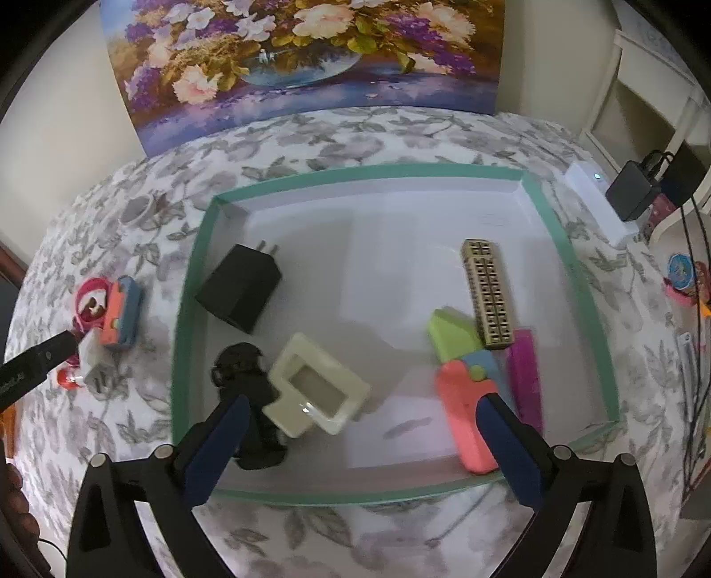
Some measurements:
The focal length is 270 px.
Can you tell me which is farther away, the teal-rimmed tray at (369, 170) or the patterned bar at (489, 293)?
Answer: The teal-rimmed tray
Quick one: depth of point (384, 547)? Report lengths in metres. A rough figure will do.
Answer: ~0.12 metres
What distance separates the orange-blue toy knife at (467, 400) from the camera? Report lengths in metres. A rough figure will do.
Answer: ~0.14 metres
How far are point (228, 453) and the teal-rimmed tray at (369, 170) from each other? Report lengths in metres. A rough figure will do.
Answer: ~0.22 metres
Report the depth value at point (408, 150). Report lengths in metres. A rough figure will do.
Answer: ~0.26 metres
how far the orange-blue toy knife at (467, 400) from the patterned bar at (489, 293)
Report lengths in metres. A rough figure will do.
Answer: ~0.07 metres
